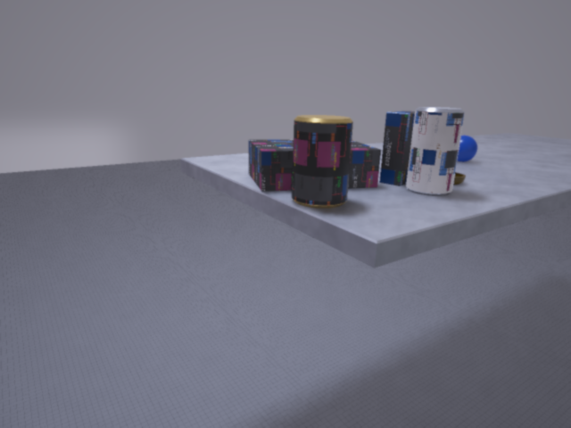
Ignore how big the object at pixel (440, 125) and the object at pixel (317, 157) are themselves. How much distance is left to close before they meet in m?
0.12
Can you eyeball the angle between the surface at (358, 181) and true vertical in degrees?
0
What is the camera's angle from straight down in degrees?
72
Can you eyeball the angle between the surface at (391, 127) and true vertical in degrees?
0
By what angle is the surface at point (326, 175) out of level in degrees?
90
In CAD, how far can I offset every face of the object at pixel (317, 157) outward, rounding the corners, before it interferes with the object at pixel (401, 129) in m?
0.13
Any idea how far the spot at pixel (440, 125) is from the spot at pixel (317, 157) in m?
0.19
